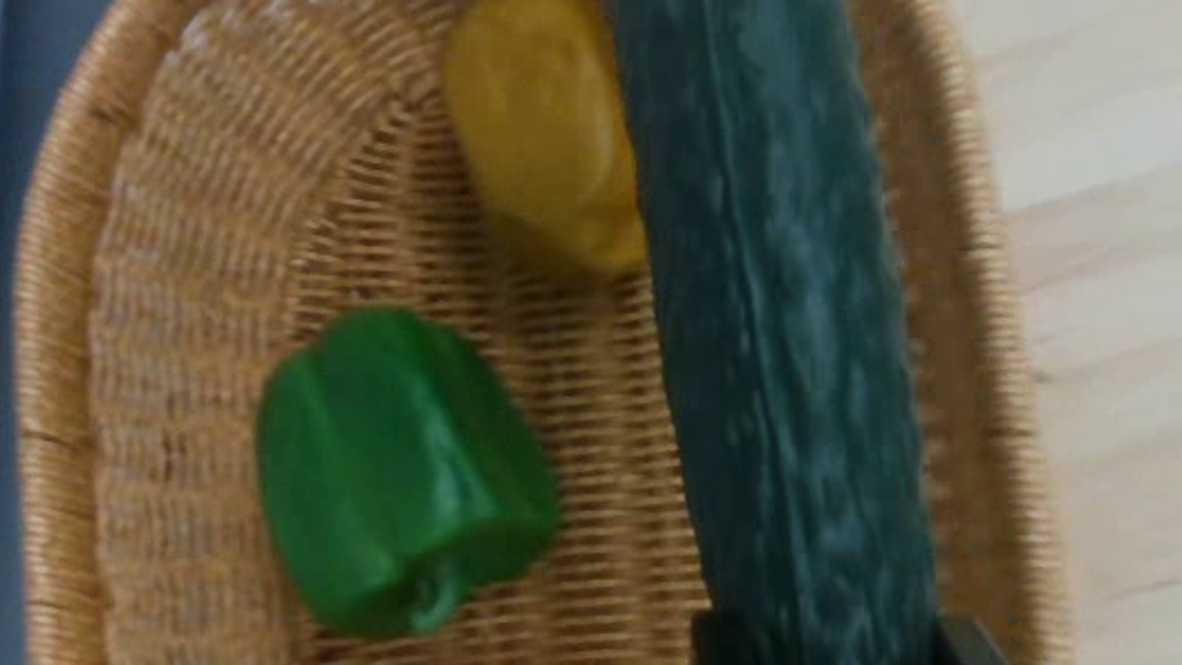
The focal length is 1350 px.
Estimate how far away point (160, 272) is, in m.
0.41
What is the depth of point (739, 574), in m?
0.16
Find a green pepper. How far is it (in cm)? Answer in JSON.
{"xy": [401, 469], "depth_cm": 35.5}
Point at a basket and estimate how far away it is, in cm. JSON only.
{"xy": [119, 581], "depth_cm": 38.6}
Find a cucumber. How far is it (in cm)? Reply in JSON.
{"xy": [782, 354], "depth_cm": 15.7}
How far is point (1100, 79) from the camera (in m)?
0.39
